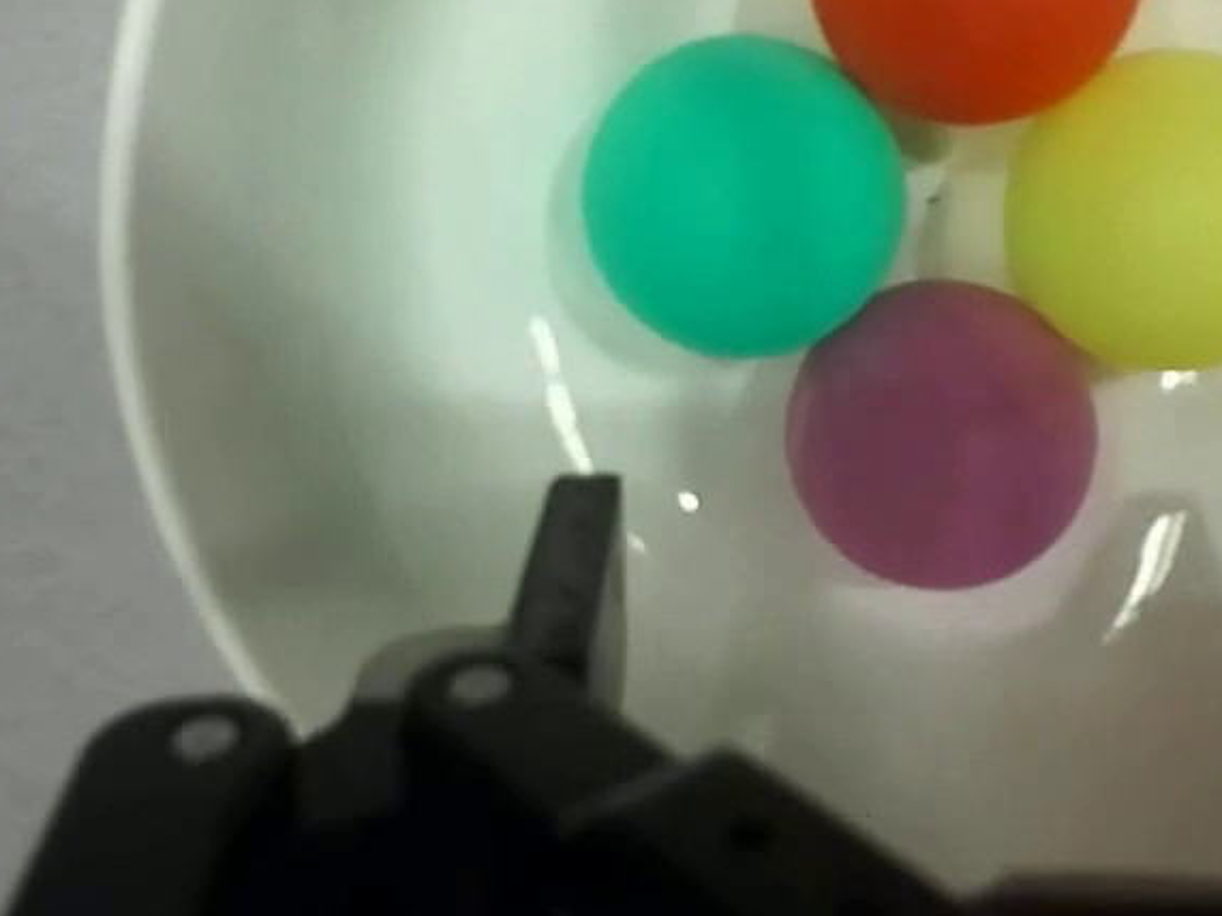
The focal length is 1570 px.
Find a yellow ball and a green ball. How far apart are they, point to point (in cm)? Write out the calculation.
Yellow ball: at (1171, 189), depth: about 18.1 cm
Green ball: at (743, 157), depth: about 17.6 cm
Gap in the image plane: about 5.0 cm
Depth gap = 18.1 - 17.6 = 0.5 cm
Distance = sqrt(gap in the image plane^2 + depth gap^2) = sqrt(5.0^2 + 0.5^2) = 5.0 cm
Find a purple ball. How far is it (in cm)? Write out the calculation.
Position in the image: (944, 424)
Edges: (834, 545), (1052, 327)
Size in the image = sqrt((1052 - 834)^2 + (545 - 327)^2) = 308 px
Physical size: about 3.8 cm
Distance from the camera = focal length * physical size / size in the image = 1570 * 3.8 / 308 = 19.4 cm
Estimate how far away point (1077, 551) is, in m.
0.22
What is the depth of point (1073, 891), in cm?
9.7
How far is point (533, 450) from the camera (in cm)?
20.8
